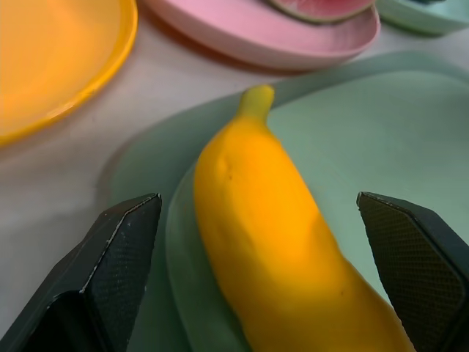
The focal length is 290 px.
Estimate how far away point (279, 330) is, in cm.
7.5
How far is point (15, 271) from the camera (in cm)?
9.5
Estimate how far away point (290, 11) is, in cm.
21.4
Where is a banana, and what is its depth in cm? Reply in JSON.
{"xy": [281, 241], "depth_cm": 8.2}
